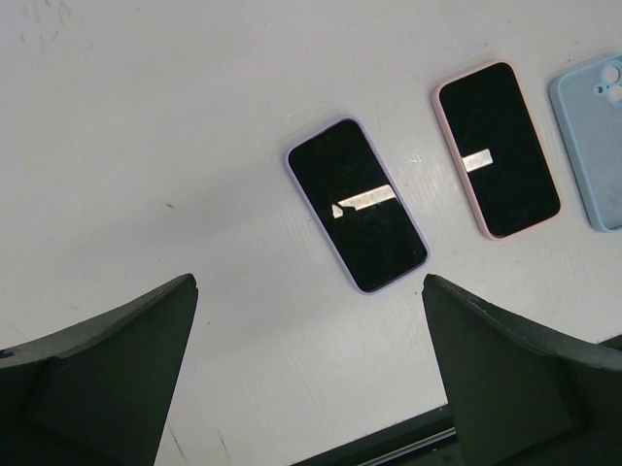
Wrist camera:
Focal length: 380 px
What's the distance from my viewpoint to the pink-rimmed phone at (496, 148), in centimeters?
33.3
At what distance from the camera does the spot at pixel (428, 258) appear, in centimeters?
33.9
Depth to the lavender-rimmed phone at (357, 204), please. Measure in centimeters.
33.5
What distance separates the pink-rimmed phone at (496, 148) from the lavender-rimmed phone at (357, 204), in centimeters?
13.2
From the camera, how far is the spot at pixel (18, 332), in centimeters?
35.1
